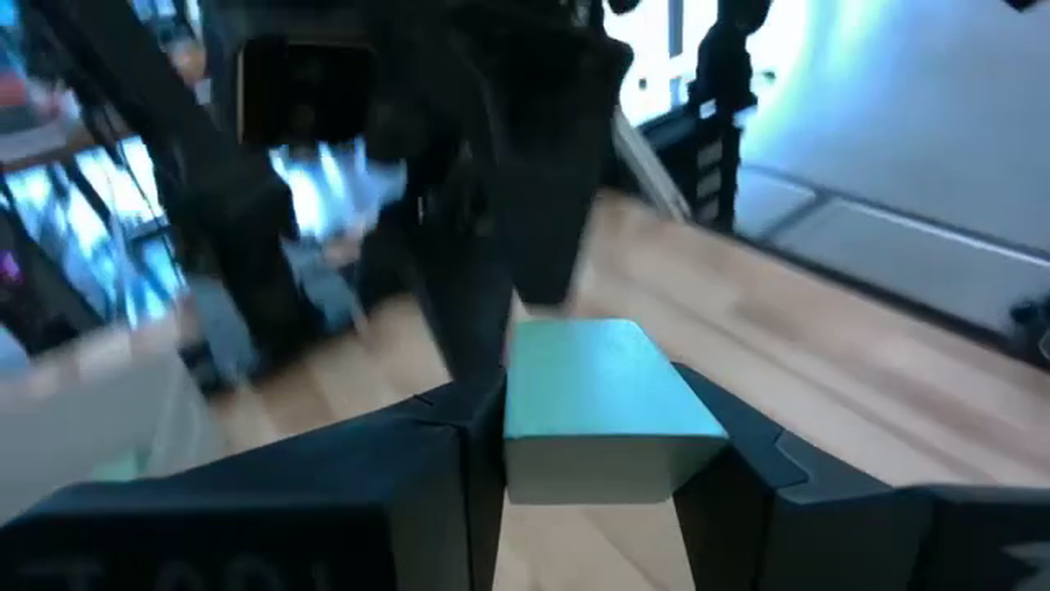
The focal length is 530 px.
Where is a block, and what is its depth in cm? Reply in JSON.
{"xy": [614, 434], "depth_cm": 7.5}
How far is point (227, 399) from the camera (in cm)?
42.9
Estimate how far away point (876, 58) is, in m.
2.18
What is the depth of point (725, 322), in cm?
40.8
